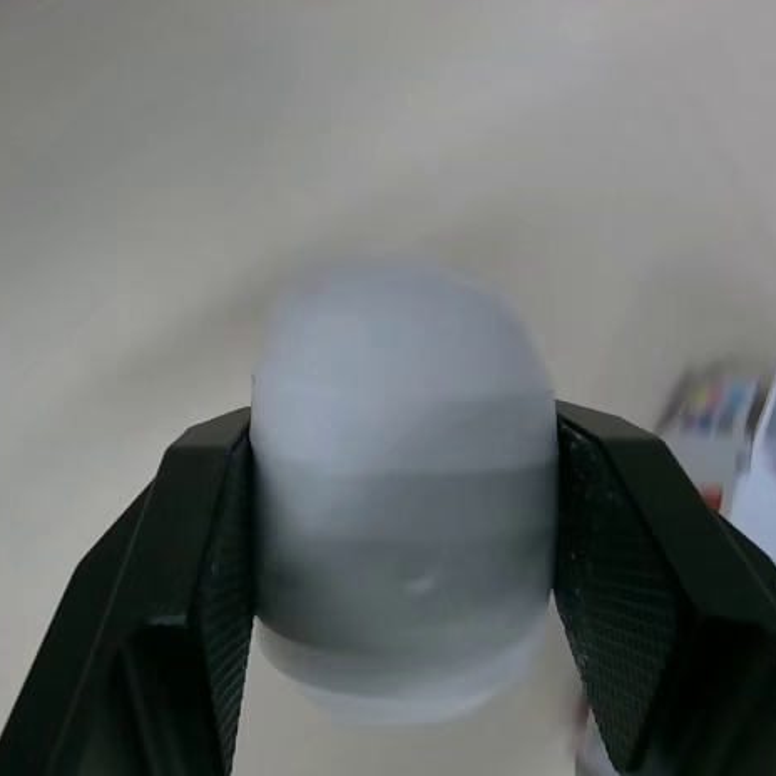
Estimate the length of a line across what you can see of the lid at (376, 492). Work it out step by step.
Actual size ≈ 3.7 cm
Edges: (256, 492), (556, 492)
Apparent size = 556 - 256 = 300 px
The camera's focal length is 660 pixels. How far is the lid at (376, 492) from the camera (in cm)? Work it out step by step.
Distance from the camera = focal length × actual size / apparent size = 660 × 3.7 / 300 = 8.1 cm
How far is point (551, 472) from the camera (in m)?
0.082
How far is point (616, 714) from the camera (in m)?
0.069
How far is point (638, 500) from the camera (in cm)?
6.7
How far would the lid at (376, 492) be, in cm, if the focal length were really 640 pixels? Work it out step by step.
Distance from the camera = focal length × actual size / apparent size = 640 × 3.7 / 300 = 7.9 cm
